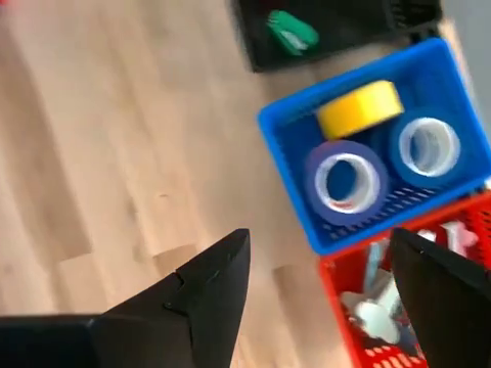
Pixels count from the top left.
(1) If objects were handed over in order from the top of the image to the bottom, which of the blue tape roll near (347,211) or the yellow tape roll near (370,103) would be handed over first?
Solution: The yellow tape roll
(2) Which of the blue bin near (417,67) or the blue tape roll near (347,211) would be the wrong answer to 'which is bigger in real life?'
Solution: The blue tape roll
